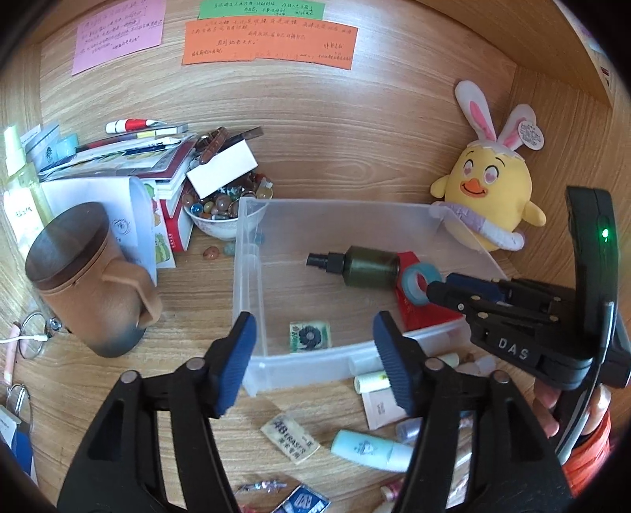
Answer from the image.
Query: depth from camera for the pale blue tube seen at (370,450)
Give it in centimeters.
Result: 13.2 centimetres.
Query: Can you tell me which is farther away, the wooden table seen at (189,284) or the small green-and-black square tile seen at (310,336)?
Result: The wooden table.
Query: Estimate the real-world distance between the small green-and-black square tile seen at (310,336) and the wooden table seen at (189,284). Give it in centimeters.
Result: 14.3 centimetres.
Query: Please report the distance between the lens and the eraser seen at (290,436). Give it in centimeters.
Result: 13.8 centimetres.
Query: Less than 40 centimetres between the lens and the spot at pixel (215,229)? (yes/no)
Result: Yes.
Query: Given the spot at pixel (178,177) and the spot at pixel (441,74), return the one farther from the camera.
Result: The spot at pixel (441,74).
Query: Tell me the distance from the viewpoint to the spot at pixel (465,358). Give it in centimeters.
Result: 20.6 centimetres.
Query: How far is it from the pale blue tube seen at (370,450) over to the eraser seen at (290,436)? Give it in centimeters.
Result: 6.0 centimetres.
